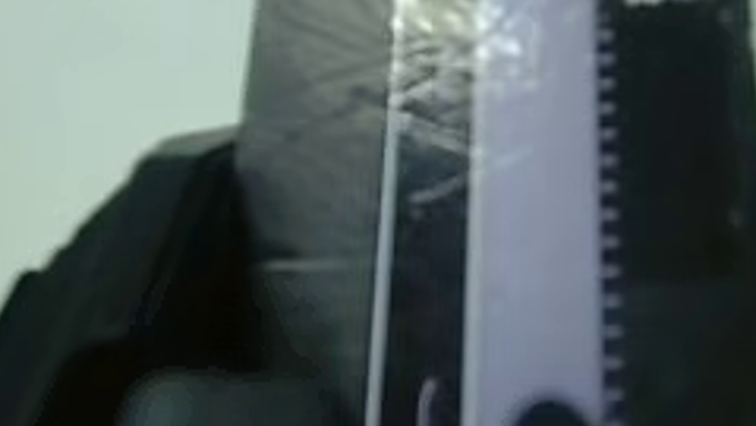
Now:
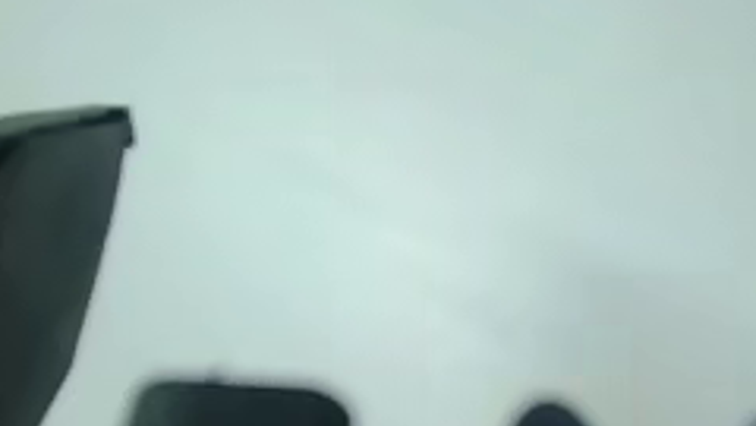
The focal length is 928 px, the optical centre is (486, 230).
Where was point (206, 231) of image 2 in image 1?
out of view
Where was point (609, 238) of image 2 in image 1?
out of view
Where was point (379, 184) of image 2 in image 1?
out of view
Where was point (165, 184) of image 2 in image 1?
out of view
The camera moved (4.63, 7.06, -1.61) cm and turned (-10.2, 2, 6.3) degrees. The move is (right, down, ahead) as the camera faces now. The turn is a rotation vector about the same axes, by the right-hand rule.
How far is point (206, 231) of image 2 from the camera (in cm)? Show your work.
Match in image 1: out of view, so can't triangulate
Depth by eye ≈ 19.7 cm
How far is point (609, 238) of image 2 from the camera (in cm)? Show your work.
Match in image 1: out of view, so can't triangulate
Depth by eye ≈ 18.1 cm
